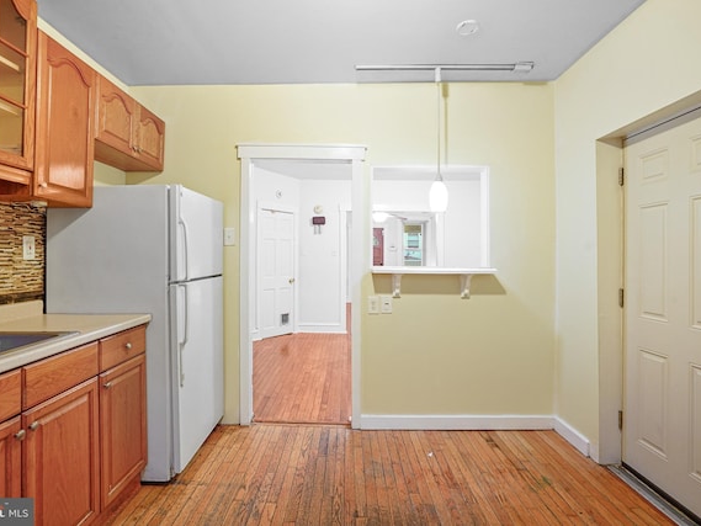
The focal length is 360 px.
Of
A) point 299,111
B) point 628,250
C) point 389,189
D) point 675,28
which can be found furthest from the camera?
point 389,189

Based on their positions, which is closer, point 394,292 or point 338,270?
point 394,292

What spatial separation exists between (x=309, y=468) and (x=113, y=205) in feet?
6.12

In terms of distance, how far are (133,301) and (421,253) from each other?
2166 mm

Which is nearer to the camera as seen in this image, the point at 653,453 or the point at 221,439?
the point at 653,453

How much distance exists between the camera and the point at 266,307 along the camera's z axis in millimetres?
5382

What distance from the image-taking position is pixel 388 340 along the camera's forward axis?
2.65 metres

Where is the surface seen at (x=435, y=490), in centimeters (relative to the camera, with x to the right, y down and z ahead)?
(46, 123, 195)

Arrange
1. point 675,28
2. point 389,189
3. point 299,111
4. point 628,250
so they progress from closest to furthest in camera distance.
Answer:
point 675,28 → point 628,250 → point 299,111 → point 389,189

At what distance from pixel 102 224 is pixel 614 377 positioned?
310cm

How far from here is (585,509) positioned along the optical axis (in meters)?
1.83

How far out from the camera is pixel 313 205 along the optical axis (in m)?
5.81

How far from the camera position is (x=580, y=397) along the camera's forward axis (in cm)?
239

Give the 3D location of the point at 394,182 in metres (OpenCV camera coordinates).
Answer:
(0.39, -0.72, 3.23)

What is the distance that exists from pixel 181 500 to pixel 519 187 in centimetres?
288

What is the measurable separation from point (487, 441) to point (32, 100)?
3.18 meters

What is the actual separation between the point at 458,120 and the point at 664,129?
118 centimetres

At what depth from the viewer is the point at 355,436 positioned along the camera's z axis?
2519 mm

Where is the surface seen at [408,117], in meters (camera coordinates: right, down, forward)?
(0.42, -1.07, 2.64)

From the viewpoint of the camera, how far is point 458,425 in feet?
8.65

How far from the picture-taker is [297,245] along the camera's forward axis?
5.81 metres

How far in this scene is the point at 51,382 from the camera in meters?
1.32

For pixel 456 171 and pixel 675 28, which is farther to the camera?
pixel 456 171
